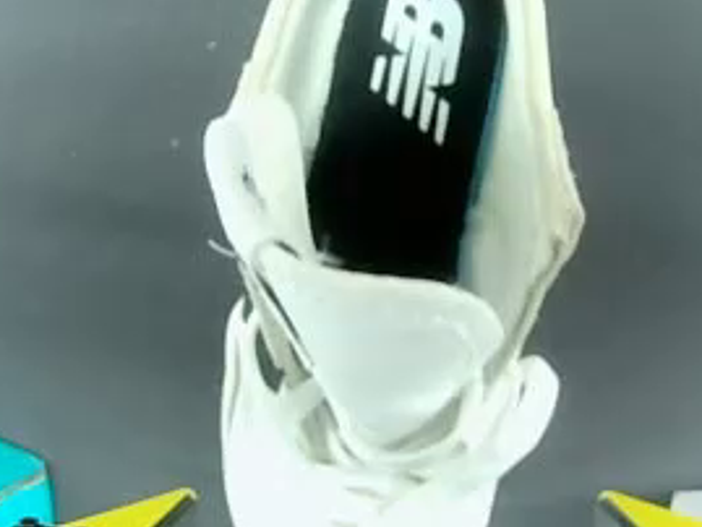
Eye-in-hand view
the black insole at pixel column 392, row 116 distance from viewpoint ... 18.7 cm.
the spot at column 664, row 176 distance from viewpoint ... 20.5 cm.
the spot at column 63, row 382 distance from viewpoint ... 24.1 cm.
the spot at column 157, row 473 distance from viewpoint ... 23.5 cm.
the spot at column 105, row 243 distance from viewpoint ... 23.7 cm.
